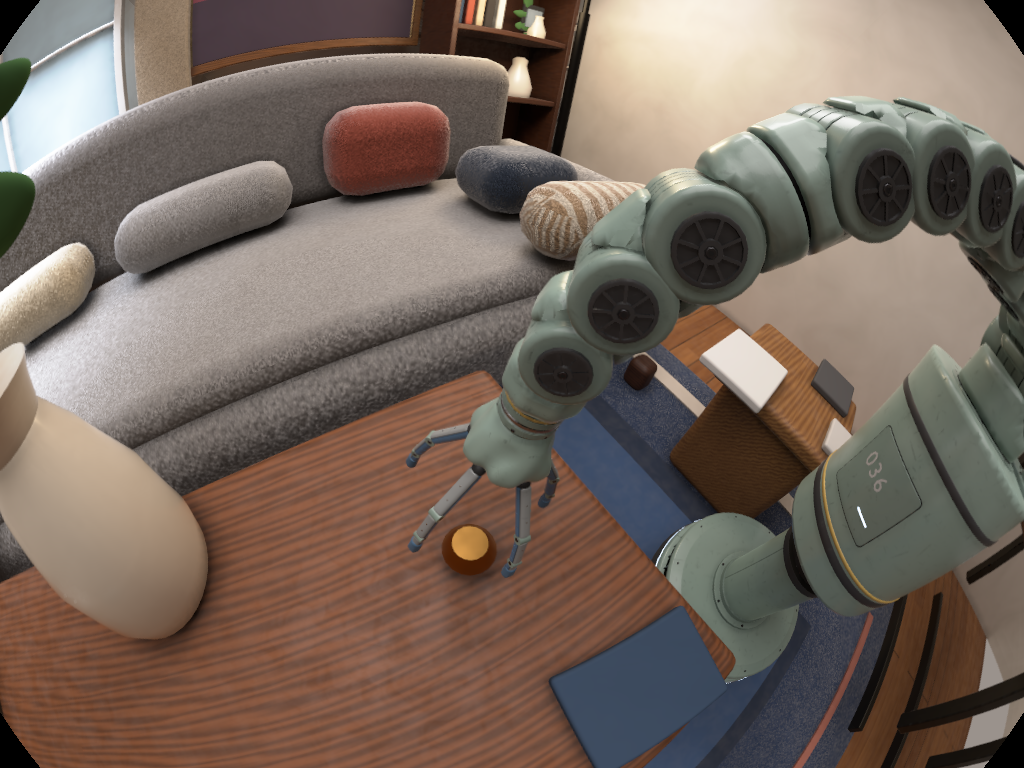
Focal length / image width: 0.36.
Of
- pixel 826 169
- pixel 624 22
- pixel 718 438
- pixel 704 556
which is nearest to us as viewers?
pixel 826 169

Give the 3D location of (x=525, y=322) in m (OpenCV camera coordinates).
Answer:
(0.037, -0.171, 1.007)

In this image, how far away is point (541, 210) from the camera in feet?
2.844

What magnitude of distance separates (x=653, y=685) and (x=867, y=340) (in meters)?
1.988

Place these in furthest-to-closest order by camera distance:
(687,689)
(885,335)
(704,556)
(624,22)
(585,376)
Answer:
(624,22) → (885,335) → (704,556) → (687,689) → (585,376)

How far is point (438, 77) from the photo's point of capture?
3.700 ft

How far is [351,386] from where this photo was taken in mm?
770

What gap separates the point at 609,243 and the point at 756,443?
948 millimetres

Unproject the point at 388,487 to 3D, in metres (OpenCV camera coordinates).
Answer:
(-0.202, 0.169, 0.560)

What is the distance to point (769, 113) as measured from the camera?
1211 millimetres

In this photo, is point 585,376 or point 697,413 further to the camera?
point 697,413

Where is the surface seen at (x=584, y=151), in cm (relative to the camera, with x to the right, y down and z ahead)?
(54.4, -174.5, 233.5)

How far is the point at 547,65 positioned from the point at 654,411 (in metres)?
2.457

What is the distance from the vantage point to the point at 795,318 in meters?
1.602

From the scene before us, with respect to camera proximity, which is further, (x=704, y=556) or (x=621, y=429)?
(x=621, y=429)

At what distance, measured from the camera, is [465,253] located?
0.983 m

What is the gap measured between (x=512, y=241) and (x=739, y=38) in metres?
1.899

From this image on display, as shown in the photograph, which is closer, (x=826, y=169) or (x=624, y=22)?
(x=826, y=169)

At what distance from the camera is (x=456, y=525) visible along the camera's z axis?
1.758ft

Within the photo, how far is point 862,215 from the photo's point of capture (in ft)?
0.380

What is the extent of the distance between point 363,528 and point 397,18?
265.6cm

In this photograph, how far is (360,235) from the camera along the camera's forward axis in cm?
100.0

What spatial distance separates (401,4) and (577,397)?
2653mm
